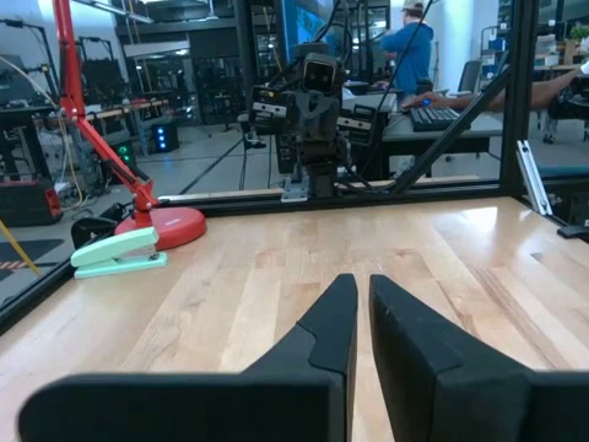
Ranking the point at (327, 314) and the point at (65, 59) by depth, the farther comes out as the point at (65, 59).
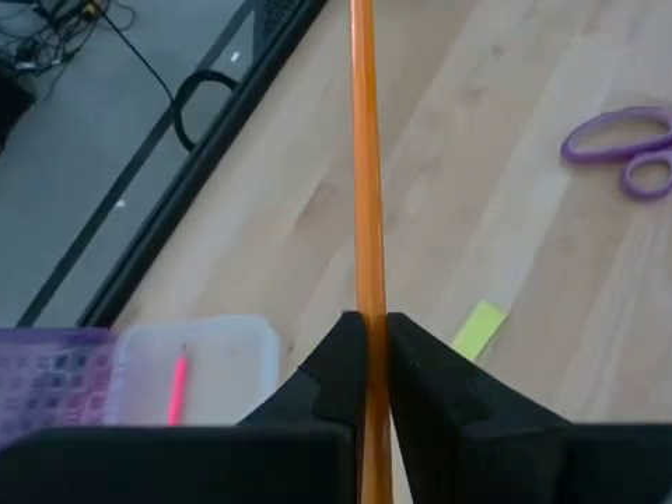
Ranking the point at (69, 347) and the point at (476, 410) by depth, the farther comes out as the point at (69, 347).
